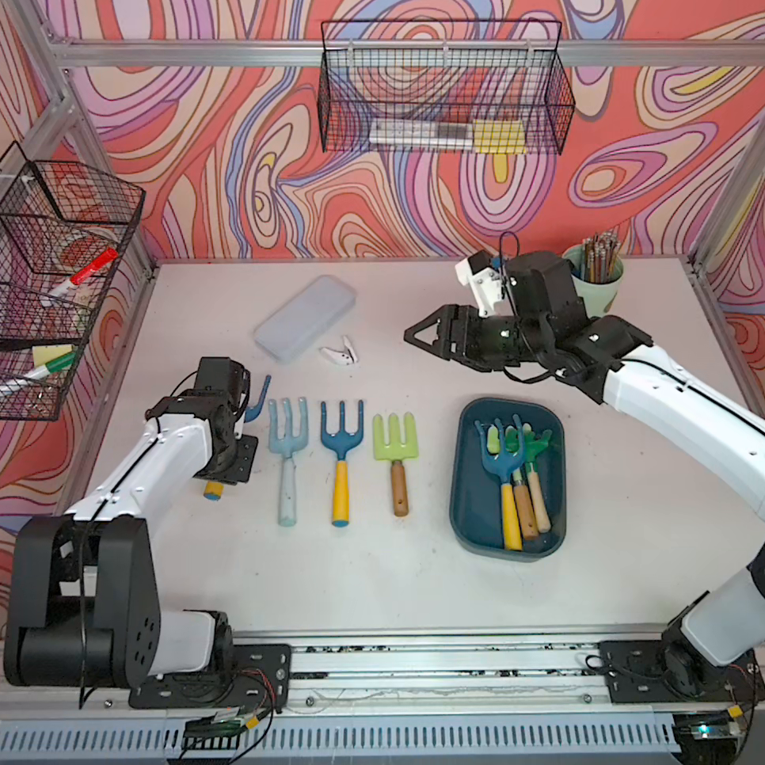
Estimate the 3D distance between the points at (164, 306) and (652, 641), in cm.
102.9
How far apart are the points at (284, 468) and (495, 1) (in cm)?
79.5
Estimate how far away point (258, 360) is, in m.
1.07
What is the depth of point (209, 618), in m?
0.66
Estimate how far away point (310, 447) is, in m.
0.96
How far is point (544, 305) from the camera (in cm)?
61.6
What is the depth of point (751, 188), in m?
1.10
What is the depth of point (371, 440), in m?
0.97
